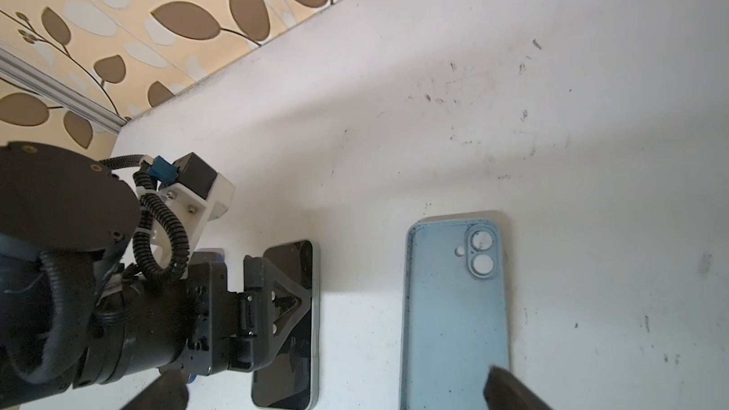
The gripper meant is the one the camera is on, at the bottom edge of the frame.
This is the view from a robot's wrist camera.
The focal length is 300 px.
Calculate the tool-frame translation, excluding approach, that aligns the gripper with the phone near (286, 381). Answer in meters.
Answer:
left 0.044, then down 0.168
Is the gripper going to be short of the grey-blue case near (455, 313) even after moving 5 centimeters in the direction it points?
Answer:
Yep
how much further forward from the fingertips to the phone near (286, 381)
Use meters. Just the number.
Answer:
0.127
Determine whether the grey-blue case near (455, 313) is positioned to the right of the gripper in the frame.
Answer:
Yep
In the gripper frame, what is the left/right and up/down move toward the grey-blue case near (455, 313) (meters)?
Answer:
right 0.092, then down 0.076
